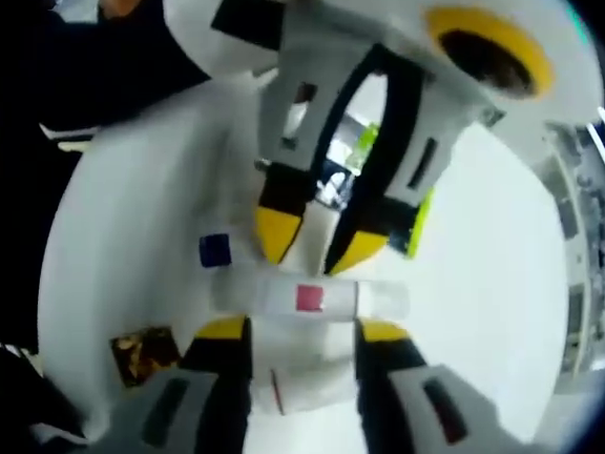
From this vantage point, how far off is the spot at pixel x=290, y=99?
=> Around 6.8cm
From where the camera sits, does the spot at pixel x=187, y=263 lie nearer than the spot at pixel x=200, y=78? True or false?
=> True
Is the spot at pixel x=173, y=181 located more distant from the camera compared to the spot at pixel x=174, y=358? True or false?
=> True
Compute the norm of the vector from the spot at pixel x=290, y=99 to the spot at pixel x=233, y=231.
=> Around 10.6cm
Checking: how far is the spot at pixel x=233, y=231 from my camera right now?
=> Around 15.1cm
What depth does the camera see the spot at pixel x=277, y=170 at?
=> Around 8.7cm
